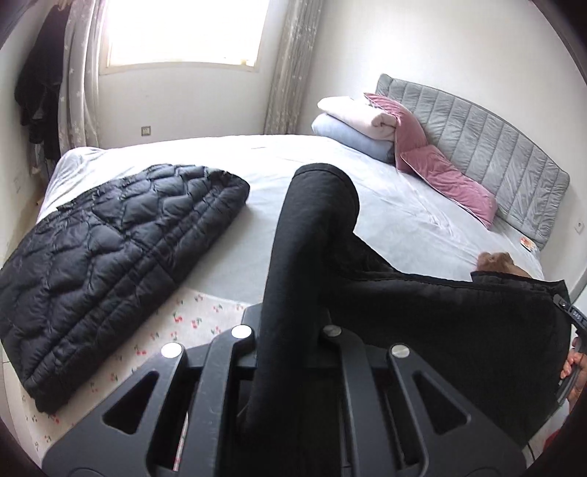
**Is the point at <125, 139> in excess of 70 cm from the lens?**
Yes

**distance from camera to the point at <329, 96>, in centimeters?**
200.7 cm

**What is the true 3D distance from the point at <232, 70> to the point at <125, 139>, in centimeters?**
115.5 cm

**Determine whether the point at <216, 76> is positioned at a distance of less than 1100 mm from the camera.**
No

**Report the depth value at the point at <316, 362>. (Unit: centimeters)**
6.8 cm

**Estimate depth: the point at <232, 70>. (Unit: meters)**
1.664 m

